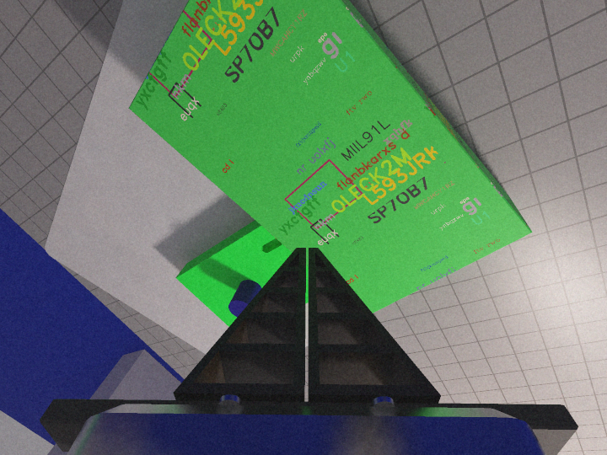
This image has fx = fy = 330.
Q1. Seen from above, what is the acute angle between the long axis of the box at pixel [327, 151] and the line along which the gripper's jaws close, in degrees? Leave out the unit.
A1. 43

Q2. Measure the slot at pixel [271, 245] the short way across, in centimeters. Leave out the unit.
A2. 0.9

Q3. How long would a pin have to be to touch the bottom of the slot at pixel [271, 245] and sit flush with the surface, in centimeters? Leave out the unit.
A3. 0.9

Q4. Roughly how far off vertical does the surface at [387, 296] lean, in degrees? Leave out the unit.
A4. 90

